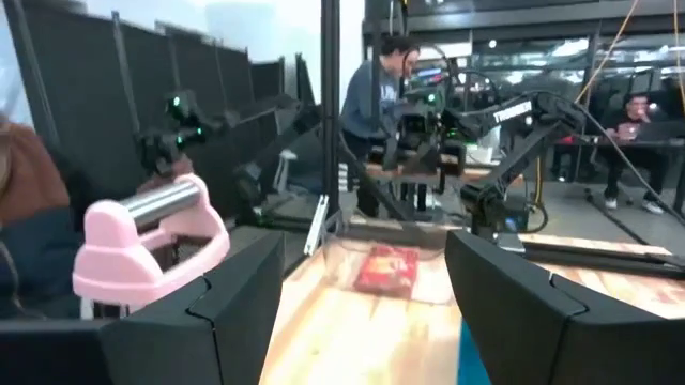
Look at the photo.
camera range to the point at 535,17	4.030m.
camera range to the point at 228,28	3.747m.
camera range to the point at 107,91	2.326m.
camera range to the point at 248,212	0.953m.
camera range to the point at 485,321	0.085m.
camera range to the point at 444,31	4.492m.
